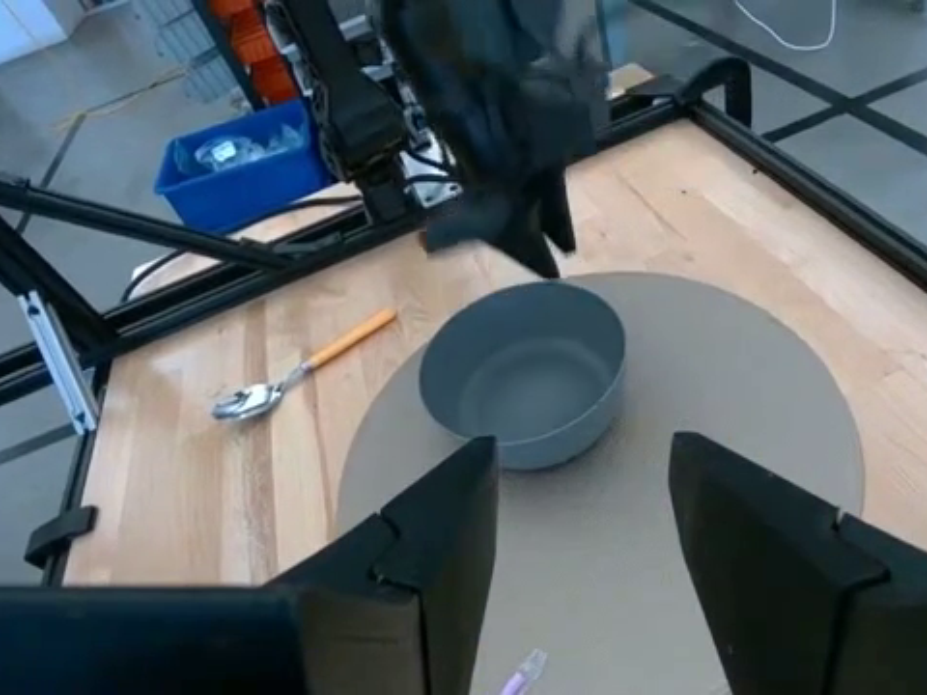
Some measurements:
how far is the grey bowl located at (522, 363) off the gripper centerline, left or right? Answer in a sentence.
The left/right displacement of the grey bowl relative to the tool tip is 0.6 in to the left.
